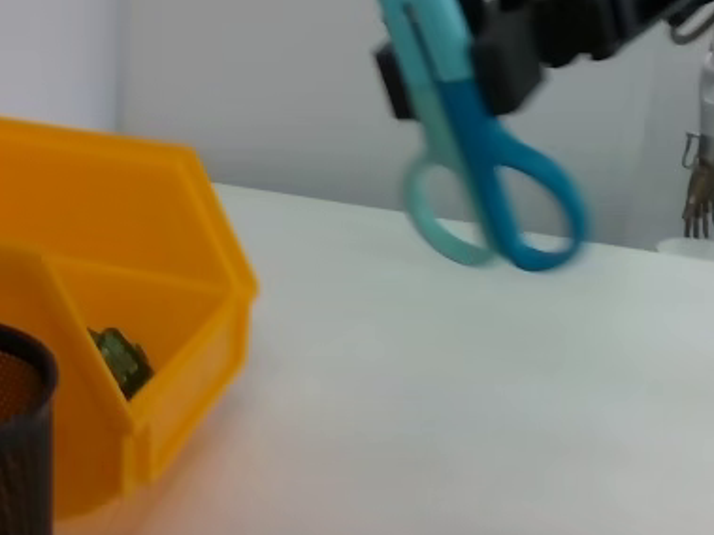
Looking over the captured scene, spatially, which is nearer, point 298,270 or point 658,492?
point 658,492

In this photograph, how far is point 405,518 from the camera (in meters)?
0.47

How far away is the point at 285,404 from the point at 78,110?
0.36 meters

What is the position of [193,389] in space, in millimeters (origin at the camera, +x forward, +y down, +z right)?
(465, 49, -66)

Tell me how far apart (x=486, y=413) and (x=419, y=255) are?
210mm

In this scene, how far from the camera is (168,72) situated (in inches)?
34.14

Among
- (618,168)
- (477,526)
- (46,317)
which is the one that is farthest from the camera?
(618,168)

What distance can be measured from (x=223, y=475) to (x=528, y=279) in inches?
11.79

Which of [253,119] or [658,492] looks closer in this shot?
[658,492]

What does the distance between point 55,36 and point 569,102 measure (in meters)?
0.36

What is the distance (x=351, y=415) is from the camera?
542 mm

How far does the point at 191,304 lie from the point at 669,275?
0.37 metres

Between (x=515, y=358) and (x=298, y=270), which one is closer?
(x=515, y=358)

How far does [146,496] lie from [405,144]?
44.6 centimetres

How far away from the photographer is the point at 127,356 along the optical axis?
502mm

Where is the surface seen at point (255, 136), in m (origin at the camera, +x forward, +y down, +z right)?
(0.874, -0.100, -0.078)

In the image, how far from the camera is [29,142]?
51.4cm

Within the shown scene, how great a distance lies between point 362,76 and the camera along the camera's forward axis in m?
0.84

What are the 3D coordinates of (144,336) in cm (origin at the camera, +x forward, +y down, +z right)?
(52.7, 3.1, -9.7)

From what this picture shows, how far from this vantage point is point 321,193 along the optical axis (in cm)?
88.2

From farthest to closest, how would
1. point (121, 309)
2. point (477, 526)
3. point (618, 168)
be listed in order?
point (618, 168) > point (121, 309) > point (477, 526)

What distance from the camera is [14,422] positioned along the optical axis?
0.31m

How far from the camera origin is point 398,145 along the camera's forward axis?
2.809ft
